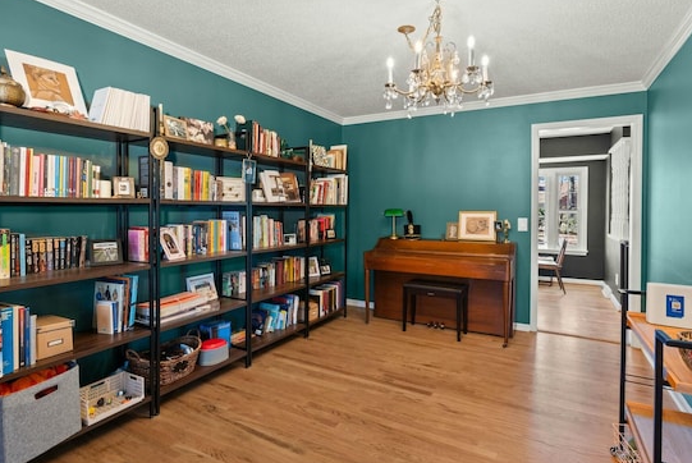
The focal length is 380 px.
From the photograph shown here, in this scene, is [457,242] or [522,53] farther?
[457,242]

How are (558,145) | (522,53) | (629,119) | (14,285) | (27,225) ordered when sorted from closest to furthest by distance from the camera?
(14,285), (27,225), (522,53), (629,119), (558,145)

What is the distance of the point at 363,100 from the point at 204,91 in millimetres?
1781

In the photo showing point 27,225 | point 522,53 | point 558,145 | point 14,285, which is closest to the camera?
point 14,285

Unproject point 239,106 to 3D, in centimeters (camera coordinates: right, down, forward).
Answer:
(-97, -114, 343)

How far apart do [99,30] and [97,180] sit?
1.00 m

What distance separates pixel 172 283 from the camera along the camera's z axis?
9.49ft

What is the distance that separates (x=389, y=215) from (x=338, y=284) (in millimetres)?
1027

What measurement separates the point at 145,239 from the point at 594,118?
4.16m

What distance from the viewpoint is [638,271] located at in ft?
12.0

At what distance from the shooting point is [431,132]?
4550mm

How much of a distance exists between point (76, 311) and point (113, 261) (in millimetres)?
369

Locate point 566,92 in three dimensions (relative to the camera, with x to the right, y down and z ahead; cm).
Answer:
(222, -141, 383)

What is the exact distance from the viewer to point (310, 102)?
430 cm

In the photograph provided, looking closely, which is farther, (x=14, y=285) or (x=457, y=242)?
(x=457, y=242)

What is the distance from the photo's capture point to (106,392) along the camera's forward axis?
7.56 feet

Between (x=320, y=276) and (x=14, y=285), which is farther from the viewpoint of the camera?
(x=320, y=276)

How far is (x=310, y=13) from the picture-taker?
7.54ft

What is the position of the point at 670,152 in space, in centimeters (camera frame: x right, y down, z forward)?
(245, -60, 287)

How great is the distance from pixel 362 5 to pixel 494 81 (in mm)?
1827

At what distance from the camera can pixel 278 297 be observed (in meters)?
3.90

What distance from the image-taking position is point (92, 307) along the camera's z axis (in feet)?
7.88

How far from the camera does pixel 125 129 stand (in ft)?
7.11
